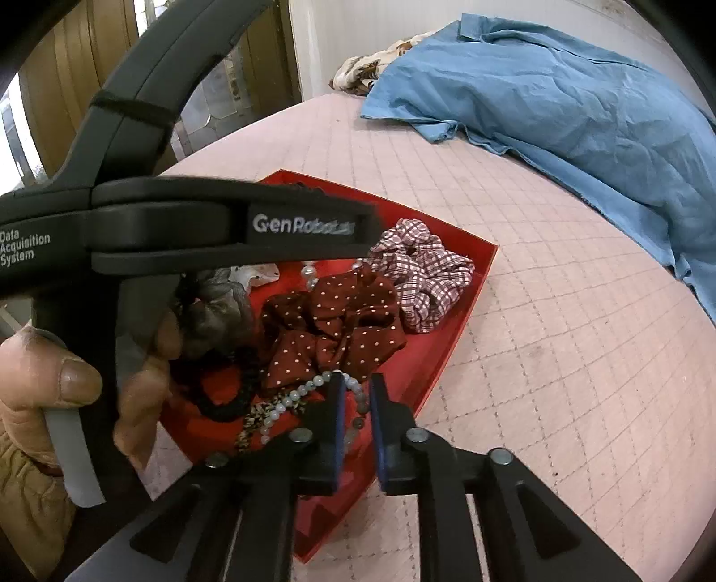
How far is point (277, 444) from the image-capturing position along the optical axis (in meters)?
0.07

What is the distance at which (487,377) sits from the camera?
0.16 m

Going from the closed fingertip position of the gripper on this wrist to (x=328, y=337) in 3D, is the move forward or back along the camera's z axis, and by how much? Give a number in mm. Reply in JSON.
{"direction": "forward", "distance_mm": 23}

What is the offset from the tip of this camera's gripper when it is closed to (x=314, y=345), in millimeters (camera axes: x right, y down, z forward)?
(-22, -17, 20)

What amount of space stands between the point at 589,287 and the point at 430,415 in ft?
0.72

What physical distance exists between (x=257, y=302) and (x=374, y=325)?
0.10 meters

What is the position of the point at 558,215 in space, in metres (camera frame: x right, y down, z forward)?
(0.270, -0.124, 0.274)

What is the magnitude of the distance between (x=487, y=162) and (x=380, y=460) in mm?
444

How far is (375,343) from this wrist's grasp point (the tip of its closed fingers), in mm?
25

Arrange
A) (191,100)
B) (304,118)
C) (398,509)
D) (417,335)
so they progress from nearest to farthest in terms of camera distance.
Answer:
1. (398,509)
2. (417,335)
3. (304,118)
4. (191,100)

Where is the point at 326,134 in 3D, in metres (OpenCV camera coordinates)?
(-0.049, -0.316, 0.423)

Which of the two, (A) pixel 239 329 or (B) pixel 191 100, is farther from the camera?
(B) pixel 191 100

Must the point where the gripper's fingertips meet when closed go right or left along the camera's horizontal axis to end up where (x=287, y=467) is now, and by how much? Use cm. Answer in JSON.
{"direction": "left", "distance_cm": 1.9}

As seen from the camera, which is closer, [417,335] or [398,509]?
[398,509]

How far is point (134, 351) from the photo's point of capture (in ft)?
0.23

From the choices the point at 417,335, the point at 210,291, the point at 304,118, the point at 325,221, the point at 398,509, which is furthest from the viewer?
the point at 304,118

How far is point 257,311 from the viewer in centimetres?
19.2

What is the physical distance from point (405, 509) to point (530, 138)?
0.55m

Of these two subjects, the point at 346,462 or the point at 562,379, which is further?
the point at 562,379

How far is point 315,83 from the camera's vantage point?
2.856 ft

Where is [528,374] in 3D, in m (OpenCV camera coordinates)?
(0.123, 0.046, 0.161)

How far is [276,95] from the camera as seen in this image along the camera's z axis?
0.83m

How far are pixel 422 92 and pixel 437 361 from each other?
522mm

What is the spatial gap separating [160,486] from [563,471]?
26.8 cm

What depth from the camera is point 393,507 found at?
11.9 cm

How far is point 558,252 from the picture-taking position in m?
0.23

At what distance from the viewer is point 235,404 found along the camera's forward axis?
0.460 feet
